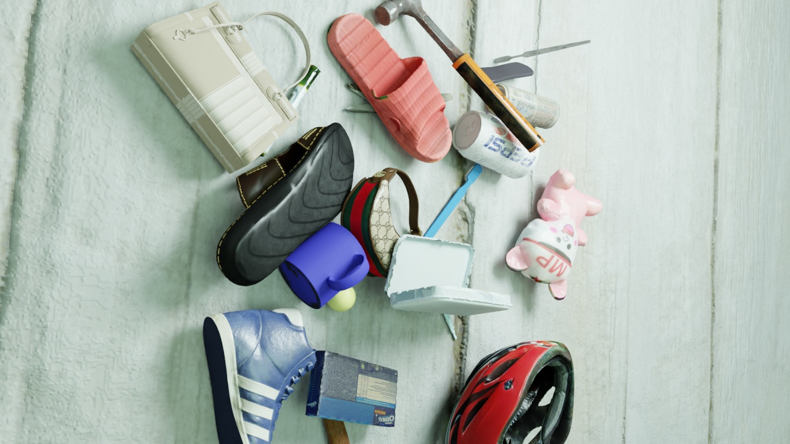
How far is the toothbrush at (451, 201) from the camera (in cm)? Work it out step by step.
Edges: (480, 165), (428, 237)
Real size across the view ≈ 14.3 cm
Apparent size = √((480 - 428)² + (237 - 165)²) = 89 px
Focal length ≈ 570 px
Distance = focal length × real size / apparent size = 570 × 14.3 / 89 = 91.6 cm
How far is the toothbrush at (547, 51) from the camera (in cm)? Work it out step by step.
Edges: (493, 62), (590, 41)
Real size across the view ≈ 16.0 cm
Apparent size = √((590 - 493)² + (62 - 41)²) = 99 px
Distance = focal length × real size / apparent size = 570 × 16.0 / 99 = 92.1 cm
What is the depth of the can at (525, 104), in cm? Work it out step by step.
Edges: (497, 86), (559, 107)
Real size across the view ≈ 11.4 cm
Apparent size = √((559 - 497)² + (107 - 86)²) = 65 px
Distance = focal length × real size / apparent size = 570 × 11.4 / 65 = 100.0 cm
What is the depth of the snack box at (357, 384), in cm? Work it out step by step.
Edges: (310, 382), (396, 395)
Real size across the view ≈ 11.8 cm
Apparent size = √((396 - 310)² + (395 - 382)²) = 87 px
Distance = focal length × real size / apparent size = 570 × 11.8 / 87 = 77.3 cm
